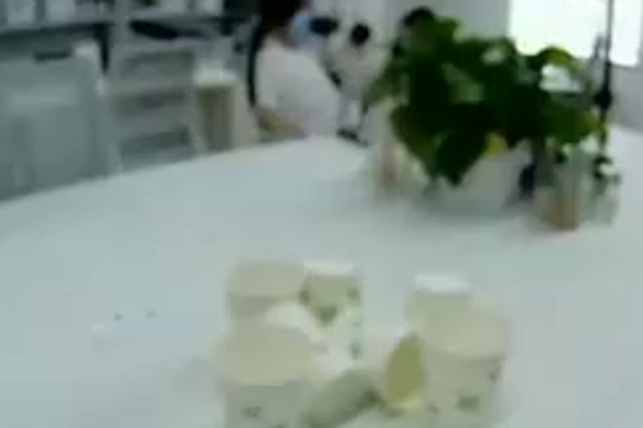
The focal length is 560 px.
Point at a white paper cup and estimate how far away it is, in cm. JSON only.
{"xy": [263, 365], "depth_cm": 35.5}
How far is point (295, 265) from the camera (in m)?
0.49
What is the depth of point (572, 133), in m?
0.79
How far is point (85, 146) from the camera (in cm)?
102.1
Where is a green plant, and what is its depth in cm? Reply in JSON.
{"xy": [469, 96], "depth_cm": 75.9}
